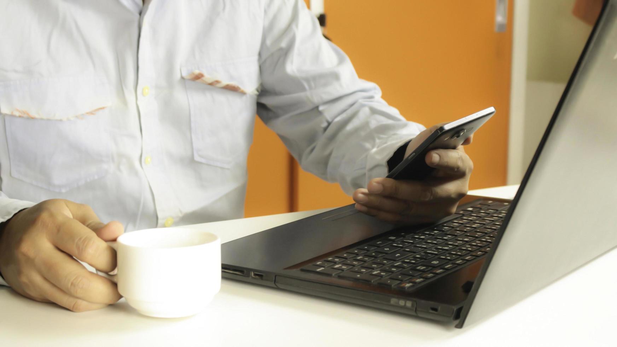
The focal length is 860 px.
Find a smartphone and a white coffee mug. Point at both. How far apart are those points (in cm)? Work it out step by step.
Smartphone: pixel (439, 142), depth ≈ 85.6 cm
White coffee mug: pixel (168, 269), depth ≈ 61.5 cm
Offset across the image ≈ 25.3 cm
Depth offset = 85.6 - 61.5 = 24.1 cm
Straight-line distance = √(offset across the image² + depth offset²) = √(25.3² + 24.1²) = 34.9 cm
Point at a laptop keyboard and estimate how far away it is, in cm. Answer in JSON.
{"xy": [419, 250], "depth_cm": 72.9}
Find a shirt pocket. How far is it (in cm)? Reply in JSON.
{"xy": [221, 110], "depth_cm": 127.2}
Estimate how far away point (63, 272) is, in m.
0.649
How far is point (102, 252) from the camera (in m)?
0.643
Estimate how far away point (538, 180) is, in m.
0.563
